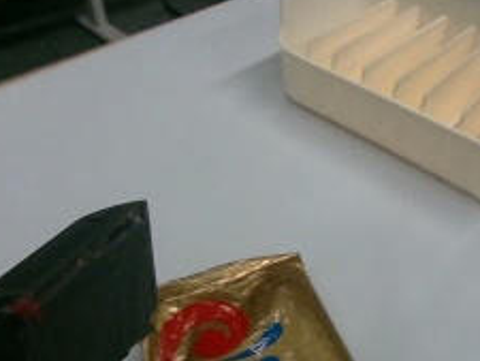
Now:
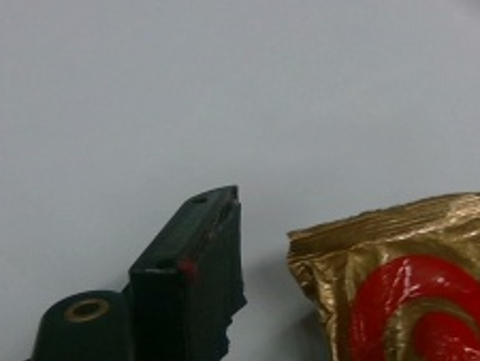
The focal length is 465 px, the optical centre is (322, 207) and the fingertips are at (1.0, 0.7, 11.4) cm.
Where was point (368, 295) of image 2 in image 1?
[170, 327]
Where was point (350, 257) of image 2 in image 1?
[163, 307]
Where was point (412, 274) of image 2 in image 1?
[197, 312]
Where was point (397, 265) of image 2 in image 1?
[189, 308]
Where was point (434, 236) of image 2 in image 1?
[216, 288]
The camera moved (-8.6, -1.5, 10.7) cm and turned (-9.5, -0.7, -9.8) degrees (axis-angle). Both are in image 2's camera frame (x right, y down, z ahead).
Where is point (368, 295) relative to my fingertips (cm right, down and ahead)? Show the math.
Same point in image 1: (170, 327)
Lens distortion: small
With the camera's turn undone = (170, 327) rotated by (9.5, 0.7, 9.8) degrees = (169, 221)
Parallax in x = 169 - 368 = -199 px
Pixels from centre = 169 - 322 = -153 px
Depth = (focal length * move right - pixels from centre * move ahead) / parallax = (465 * (-8.6) - (-153) * 10.7) / (-199) = (-3999 - (-1637.1)) / (-199) = -2361.9 / (-199) = 11.9 cm
Right of the camera = (x - centre x) * depth / focal length = (368 - 322) * 11.9 / 465 = 1.2 cm
Down from the camera = (y - centre y) * depth / focal length = (295 - 207) * 11.9 / 465 = 2.3 cm
From the fingertips = (right, down, depth) - fingertips = (1.2, 2.3, 11.9) - (1.0, 0.7, 11.4) = (0.2, 1.6, 0.5) cm
Between the fingers? maybe
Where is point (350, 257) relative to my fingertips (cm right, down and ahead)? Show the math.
Same point in image 1: (163, 307)
Lens distortion: small
With the camera's turn undone = (163, 307) rotated by (9.5, 0.7, 9.8) degrees = (164, 201)
Parallax in x = 164 - 350 = -186 px
Pixels from centre = 164 - 322 = -158 px
Depth = (focal length * move right - pixels from centre * move ahead) / parallax = (465 * (-8.6) - (-158) * 10.7) / (-186) = (-3999 - (-1690.6)) / (-186) = -2308.4 / (-186) = 12.4 cm
Right of the camera = (x - centre x) * depth / focal length = (350 - 322) * 12.4 / 465 = 0.7 cm
Down from the camera = (y - centre y) * depth / focal length = (257 - 207) * 12.4 / 465 = 1.3 cm
From the fingertips = (right, down, depth) - fingertips = (0.7, 1.3, 12.4) - (1.0, 0.7, 11.4) = (-0.3, 0.6, 1.0) cm
Between the fingers? maybe
